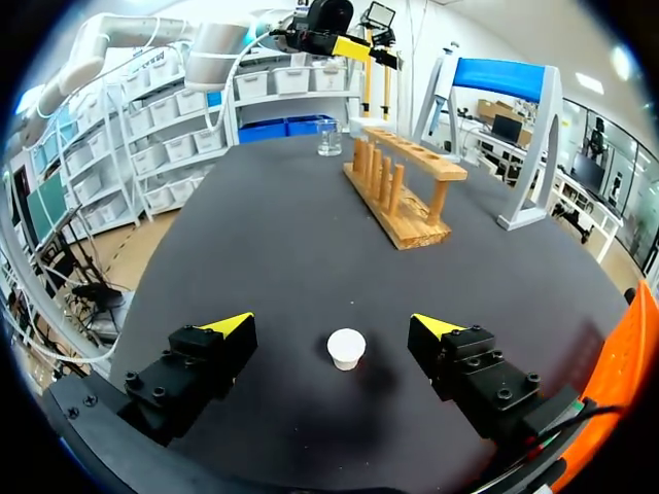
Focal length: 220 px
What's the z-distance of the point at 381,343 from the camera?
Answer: about 5.3 in
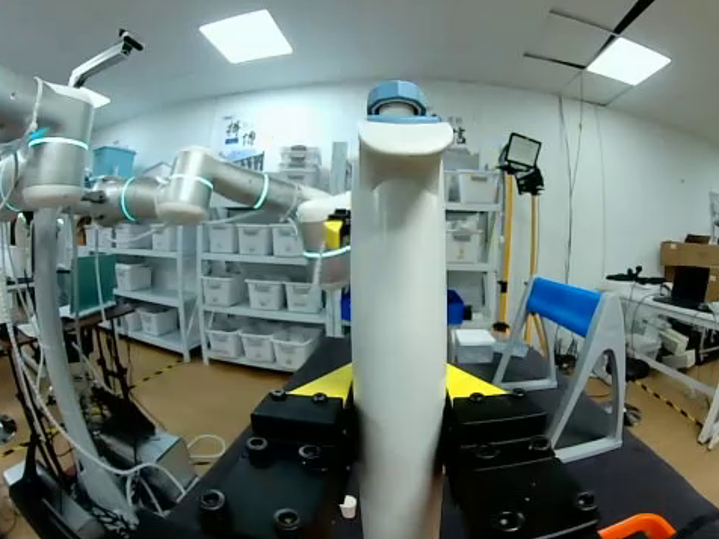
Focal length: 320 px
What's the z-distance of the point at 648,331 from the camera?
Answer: about 81.7 in
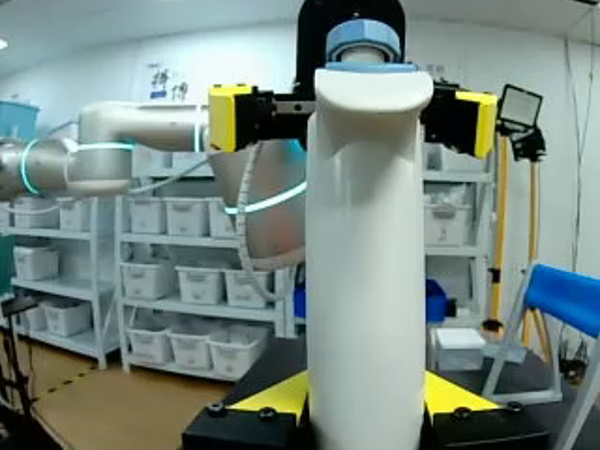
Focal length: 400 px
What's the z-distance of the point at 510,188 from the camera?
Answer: about 95.6 in
